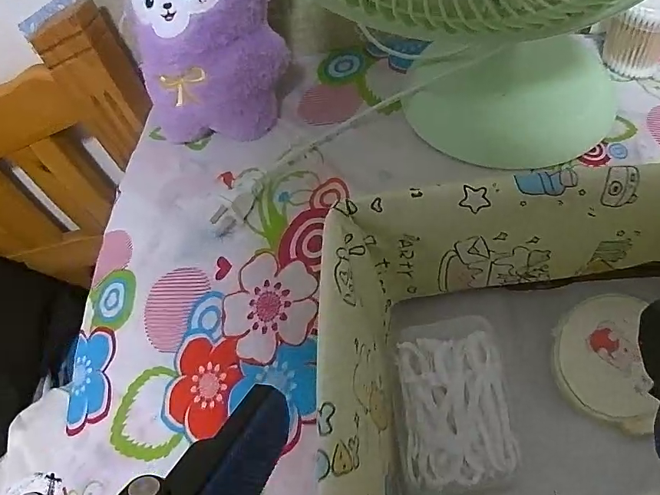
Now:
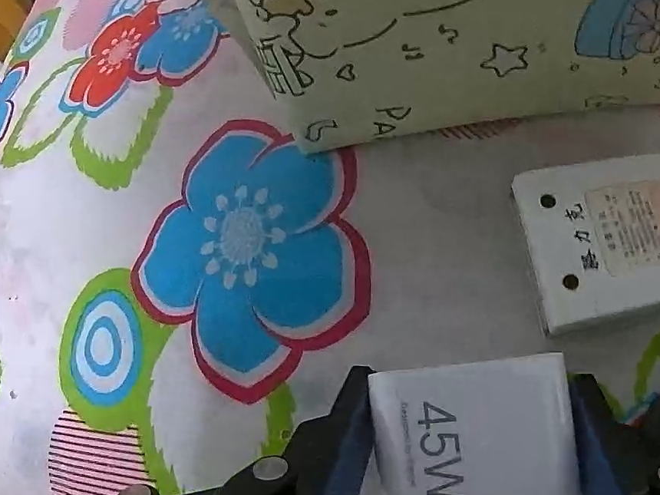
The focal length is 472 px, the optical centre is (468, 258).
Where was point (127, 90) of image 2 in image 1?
hidden
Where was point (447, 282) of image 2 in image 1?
out of view
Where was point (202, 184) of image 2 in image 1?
out of view
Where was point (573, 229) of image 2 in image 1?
out of view
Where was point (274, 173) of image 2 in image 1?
out of view
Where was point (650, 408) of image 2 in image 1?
out of view
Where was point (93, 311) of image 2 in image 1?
out of view
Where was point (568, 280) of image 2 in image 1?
out of view
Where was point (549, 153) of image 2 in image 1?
out of view
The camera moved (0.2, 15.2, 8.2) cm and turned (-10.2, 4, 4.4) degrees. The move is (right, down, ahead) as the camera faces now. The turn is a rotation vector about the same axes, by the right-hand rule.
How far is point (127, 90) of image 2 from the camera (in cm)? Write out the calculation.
Same point in image 1: hidden, so can't triangulate
Estimated depth ≈ 16.1 cm
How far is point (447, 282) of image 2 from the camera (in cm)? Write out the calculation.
Same point in image 1: out of view, so can't triangulate
Estimated depth ≈ 13.4 cm
